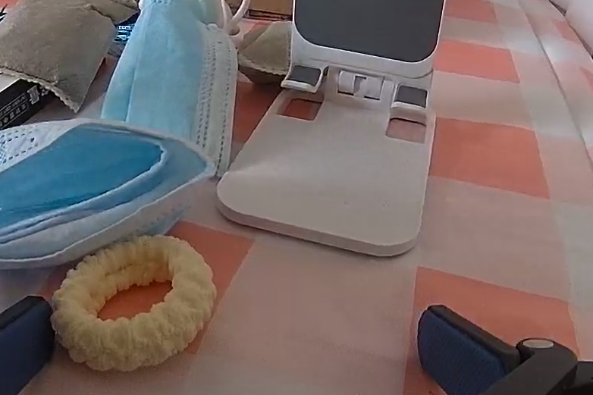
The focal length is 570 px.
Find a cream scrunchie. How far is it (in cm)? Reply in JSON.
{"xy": [154, 336], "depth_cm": 14.2}
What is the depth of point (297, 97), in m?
0.263
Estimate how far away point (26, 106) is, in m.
0.250
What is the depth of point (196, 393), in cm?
14.0
